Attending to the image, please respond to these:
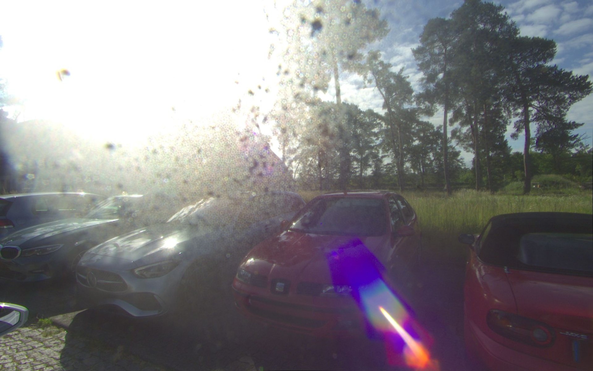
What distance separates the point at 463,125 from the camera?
154 feet

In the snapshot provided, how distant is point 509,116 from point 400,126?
15.7 m

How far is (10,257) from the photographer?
4.67 metres

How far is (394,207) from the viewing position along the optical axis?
4455 millimetres

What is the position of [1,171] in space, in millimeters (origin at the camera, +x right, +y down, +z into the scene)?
(-67882, -4321, 69749)

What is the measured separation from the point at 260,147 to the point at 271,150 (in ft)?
1.85

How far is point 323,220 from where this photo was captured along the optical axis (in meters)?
5.16

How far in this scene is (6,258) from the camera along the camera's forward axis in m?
4.64

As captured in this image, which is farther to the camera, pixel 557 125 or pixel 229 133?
pixel 557 125

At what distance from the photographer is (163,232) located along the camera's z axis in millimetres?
4259

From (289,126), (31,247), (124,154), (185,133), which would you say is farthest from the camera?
(124,154)

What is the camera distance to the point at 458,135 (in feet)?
157

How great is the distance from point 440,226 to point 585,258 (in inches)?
164

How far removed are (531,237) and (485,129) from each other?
4305 cm

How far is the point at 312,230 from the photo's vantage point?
4057 millimetres

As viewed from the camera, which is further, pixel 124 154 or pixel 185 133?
pixel 124 154

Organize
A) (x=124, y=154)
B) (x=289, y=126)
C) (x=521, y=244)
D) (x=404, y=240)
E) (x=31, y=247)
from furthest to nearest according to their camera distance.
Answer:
(x=124, y=154) > (x=289, y=126) > (x=31, y=247) > (x=404, y=240) > (x=521, y=244)

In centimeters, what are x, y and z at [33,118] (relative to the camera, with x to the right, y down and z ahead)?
(-1982, -524, 2279)

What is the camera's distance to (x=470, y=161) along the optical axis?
44551 mm

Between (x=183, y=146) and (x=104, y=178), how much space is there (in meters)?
38.2

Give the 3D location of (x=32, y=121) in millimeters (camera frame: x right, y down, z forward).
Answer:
(-18007, -4533, 20664)

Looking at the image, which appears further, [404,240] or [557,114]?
[557,114]

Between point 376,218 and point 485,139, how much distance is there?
4792 centimetres
